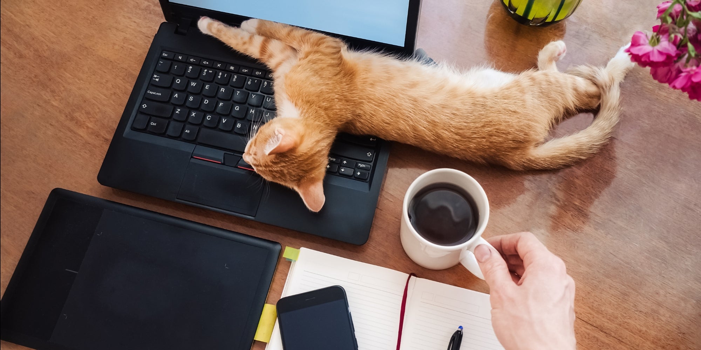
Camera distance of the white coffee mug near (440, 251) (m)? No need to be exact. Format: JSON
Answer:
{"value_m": 0.42}
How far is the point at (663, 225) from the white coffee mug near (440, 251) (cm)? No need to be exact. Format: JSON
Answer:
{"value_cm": 26}
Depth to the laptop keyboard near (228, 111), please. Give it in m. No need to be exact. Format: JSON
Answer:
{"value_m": 0.54}
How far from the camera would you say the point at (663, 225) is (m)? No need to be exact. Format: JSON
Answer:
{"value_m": 0.50}
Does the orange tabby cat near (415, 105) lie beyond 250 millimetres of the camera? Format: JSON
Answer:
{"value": true}
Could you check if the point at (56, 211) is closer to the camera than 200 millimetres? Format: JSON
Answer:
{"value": false}
